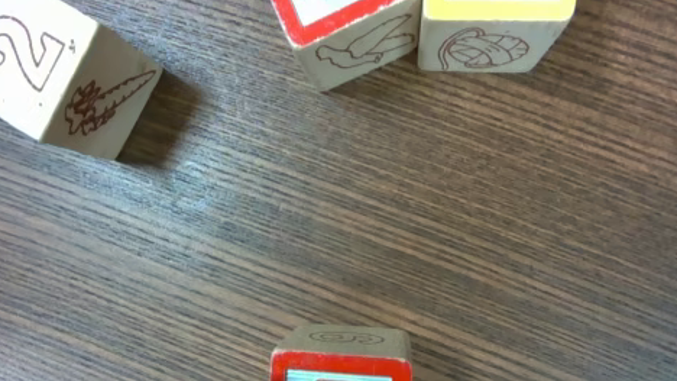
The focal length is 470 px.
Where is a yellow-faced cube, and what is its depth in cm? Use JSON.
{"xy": [496, 32], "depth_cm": 9.8}
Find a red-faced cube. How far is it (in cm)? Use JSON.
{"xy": [345, 26], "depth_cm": 9.5}
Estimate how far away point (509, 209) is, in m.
0.12
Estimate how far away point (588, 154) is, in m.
0.12
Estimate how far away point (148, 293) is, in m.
0.13
